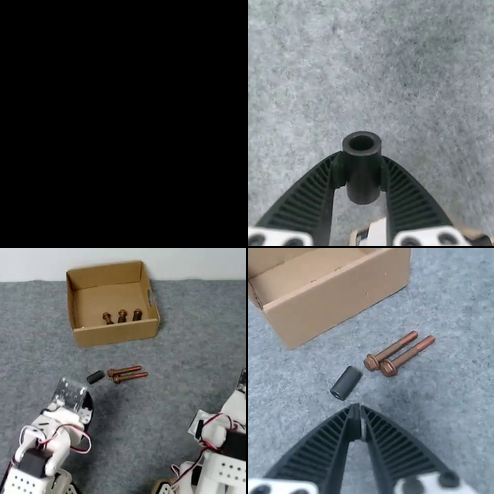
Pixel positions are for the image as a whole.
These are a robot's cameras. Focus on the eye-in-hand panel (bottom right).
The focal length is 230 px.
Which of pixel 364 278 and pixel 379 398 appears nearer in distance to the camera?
pixel 379 398

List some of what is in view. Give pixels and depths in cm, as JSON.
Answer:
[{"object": "bolts", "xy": [406, 355], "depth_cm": 25.3}, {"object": "box", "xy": [339, 296], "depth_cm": 27.0}, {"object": "loose sleeve", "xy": [346, 382], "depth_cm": 23.5}]

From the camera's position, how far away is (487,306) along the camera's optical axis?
0.964 feet

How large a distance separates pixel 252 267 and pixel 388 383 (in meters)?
0.290

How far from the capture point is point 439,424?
0.220 metres

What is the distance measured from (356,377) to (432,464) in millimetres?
165

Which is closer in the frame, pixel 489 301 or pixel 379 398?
pixel 379 398

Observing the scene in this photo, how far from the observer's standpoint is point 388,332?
0.287 meters

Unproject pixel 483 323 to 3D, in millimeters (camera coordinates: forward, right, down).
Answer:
(280, 137, -57)

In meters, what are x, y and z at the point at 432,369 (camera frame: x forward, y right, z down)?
(0.252, 0.067, -0.001)

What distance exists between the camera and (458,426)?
217mm

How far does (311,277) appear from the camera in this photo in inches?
14.23

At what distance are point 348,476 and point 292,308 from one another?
17.6 centimetres

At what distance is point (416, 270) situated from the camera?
0.347 m

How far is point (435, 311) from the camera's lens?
298 mm

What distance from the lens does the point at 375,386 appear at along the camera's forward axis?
0.814ft

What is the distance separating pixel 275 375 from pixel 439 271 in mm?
269

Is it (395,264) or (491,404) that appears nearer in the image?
(491,404)
